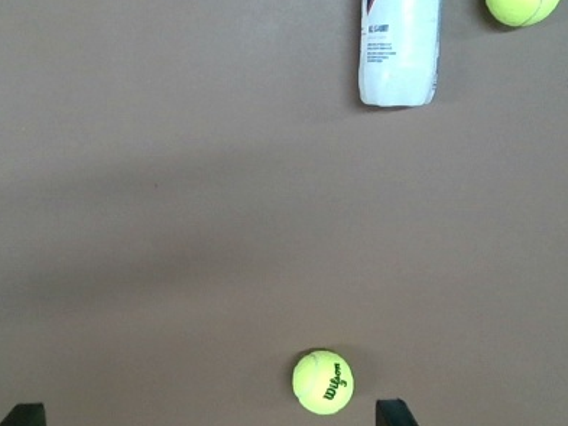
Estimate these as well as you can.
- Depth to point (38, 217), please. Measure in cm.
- 61 centimeters
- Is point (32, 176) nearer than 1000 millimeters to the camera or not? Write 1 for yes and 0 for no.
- 1
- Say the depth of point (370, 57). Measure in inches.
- 21 inches
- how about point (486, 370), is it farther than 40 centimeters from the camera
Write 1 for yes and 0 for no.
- 1
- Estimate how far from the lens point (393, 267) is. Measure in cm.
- 64 centimeters
